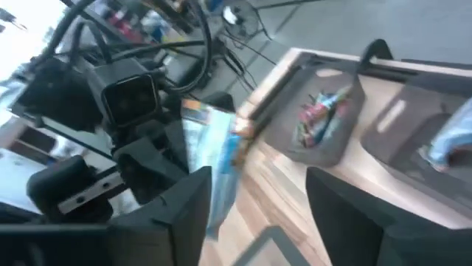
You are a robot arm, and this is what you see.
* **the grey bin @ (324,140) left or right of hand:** Right.
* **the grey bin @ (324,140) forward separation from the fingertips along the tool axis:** 314 millimeters.
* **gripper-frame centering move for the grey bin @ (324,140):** 151 millimeters right, 110 millimeters down.
